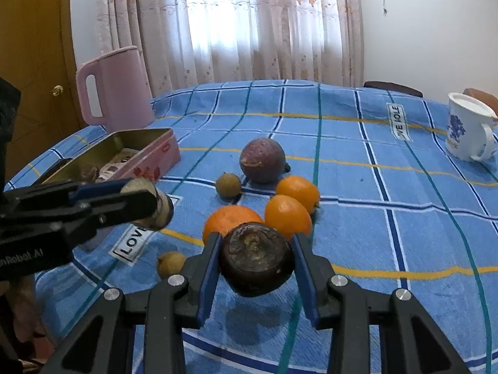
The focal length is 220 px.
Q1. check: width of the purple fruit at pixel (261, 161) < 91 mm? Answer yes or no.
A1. Yes

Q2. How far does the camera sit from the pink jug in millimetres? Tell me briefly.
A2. The pink jug appears at a camera distance of 429 mm.

